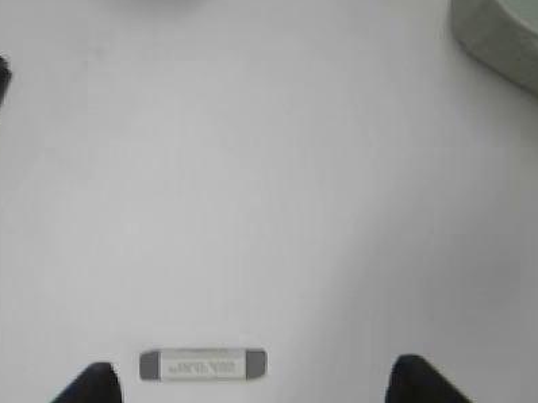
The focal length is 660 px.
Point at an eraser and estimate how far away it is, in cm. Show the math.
Position in the image: (169, 365)
Edges: (139, 365), (266, 365)
Span in the image = 266 - 139 = 127 px
Actual span: about 6.6 cm
Distance from the camera = focal length * actual span / span in the image = 660 * 6.6 / 127 = 34.3 cm
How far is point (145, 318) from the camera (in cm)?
34.9
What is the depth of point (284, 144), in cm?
34.2
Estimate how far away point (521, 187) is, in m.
0.343
